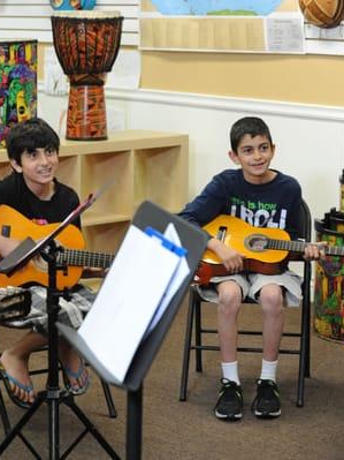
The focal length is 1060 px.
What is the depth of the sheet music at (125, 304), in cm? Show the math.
Edges: (172, 224), (97, 371)
Actual span ≈ 32.4 cm
Span in the image = √((172 - 97)² + (371 - 224)²) = 165 px
Depth = focal length · actual span / span in the image = 1060 · 32.4 / 165 = 208.1 cm
